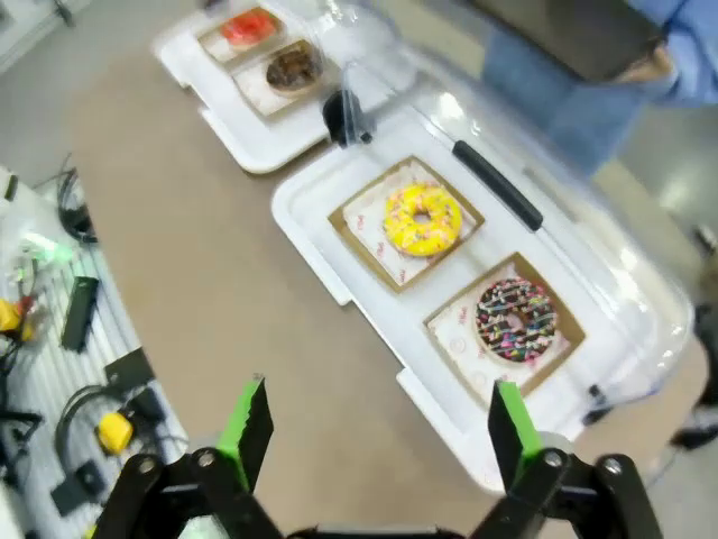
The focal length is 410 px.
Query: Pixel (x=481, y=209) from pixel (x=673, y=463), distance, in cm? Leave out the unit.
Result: 145.8
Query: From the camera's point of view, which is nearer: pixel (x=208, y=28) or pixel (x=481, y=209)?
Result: pixel (x=481, y=209)
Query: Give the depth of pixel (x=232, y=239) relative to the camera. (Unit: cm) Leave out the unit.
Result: 51.7
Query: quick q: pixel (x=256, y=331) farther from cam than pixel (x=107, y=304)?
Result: Nope
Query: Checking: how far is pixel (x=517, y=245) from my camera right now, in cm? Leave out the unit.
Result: 48.3
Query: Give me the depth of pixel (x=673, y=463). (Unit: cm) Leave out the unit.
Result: 112.8
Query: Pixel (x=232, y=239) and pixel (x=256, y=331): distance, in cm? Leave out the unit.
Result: 13.1
